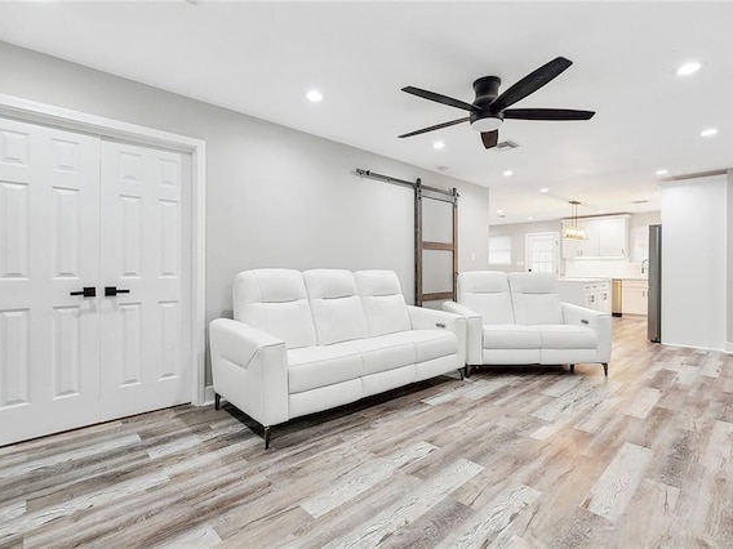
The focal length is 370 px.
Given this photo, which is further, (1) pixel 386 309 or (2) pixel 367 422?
(1) pixel 386 309

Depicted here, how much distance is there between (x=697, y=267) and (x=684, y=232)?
494 millimetres

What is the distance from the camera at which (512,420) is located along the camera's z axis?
261cm

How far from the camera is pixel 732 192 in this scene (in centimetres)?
460

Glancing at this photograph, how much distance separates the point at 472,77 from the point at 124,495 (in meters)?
3.16

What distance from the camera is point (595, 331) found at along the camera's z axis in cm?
369

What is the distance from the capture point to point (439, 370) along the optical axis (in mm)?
3292

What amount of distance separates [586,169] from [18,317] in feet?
19.0

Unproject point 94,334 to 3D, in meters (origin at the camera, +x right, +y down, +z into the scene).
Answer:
(-1.86, 0.41, 2.58)

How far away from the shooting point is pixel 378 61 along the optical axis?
7.80 feet

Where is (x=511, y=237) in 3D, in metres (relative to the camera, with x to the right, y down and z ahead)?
(3.98, -1.01, 10.14)

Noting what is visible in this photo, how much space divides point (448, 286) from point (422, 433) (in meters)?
2.90

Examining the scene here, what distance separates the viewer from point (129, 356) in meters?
2.73

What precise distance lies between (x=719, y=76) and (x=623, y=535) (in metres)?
2.92

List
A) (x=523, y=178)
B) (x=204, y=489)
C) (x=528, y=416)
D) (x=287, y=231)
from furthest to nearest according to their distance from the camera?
(x=523, y=178) > (x=287, y=231) > (x=528, y=416) > (x=204, y=489)

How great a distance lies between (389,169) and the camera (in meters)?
4.42

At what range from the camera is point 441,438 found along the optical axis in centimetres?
236

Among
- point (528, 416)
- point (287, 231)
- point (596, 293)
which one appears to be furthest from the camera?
point (596, 293)

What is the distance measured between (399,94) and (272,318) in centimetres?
198

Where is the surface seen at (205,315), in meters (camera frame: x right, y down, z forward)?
(-1.27, 0.32, 2.98)

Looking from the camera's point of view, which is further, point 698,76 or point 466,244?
point 466,244

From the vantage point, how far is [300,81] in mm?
2655
